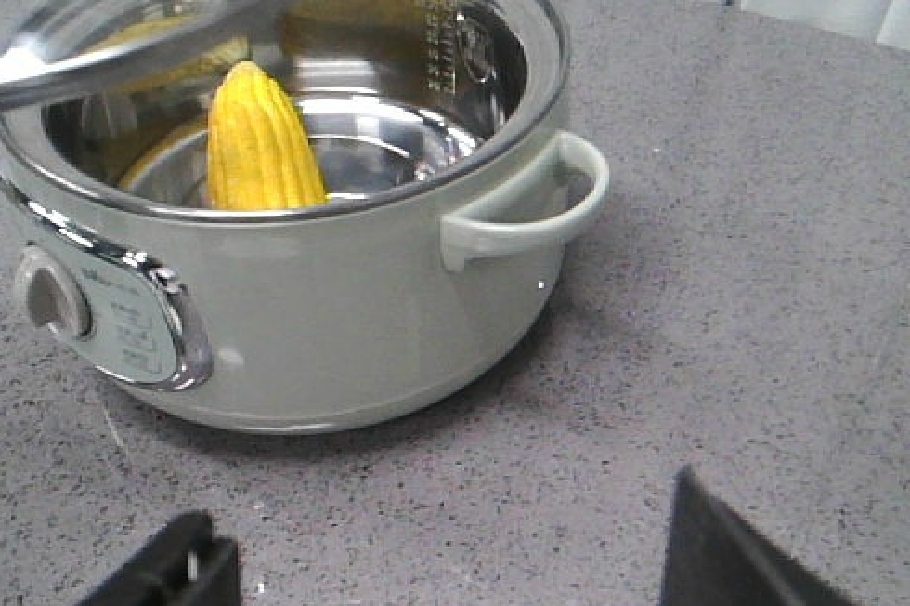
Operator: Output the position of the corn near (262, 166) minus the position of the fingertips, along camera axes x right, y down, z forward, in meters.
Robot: (-0.075, -0.098, 0.279)
